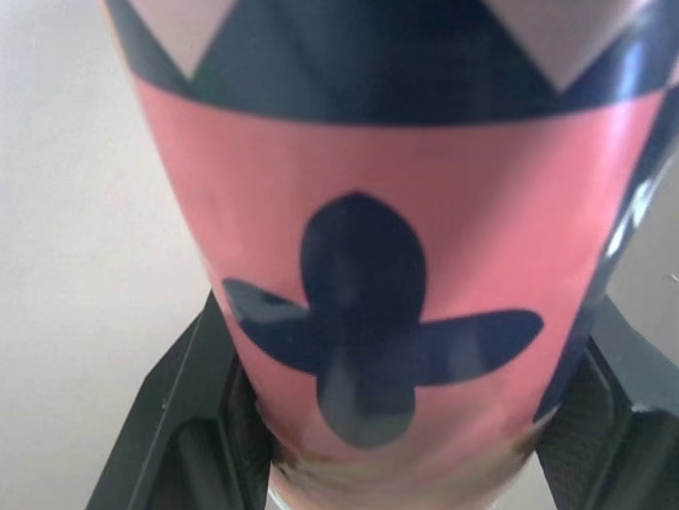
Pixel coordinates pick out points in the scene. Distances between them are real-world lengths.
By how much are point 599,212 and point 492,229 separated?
0.045 ft

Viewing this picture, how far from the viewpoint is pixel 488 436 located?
0.06 metres

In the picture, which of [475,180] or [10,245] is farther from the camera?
[10,245]

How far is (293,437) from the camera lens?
64 millimetres

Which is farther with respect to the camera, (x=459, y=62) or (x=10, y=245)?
(x=10, y=245)

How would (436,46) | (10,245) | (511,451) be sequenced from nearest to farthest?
(436,46) → (511,451) → (10,245)

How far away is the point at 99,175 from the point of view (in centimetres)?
15.5

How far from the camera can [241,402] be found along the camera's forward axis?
0.06m

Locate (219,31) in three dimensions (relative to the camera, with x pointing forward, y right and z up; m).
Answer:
(0.045, -0.011, 0.021)

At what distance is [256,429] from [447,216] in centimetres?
4.0

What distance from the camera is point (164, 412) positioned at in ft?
0.20

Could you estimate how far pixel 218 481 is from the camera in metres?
0.06

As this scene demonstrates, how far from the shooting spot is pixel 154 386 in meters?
0.06

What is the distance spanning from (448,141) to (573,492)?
0.05 m

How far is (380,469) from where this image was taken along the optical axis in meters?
0.06

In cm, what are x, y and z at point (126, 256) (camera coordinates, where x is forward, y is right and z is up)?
(14.5, -6.3, -0.1)

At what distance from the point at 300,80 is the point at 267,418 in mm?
45

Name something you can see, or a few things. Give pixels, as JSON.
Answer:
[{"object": "tube", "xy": [372, 266]}]
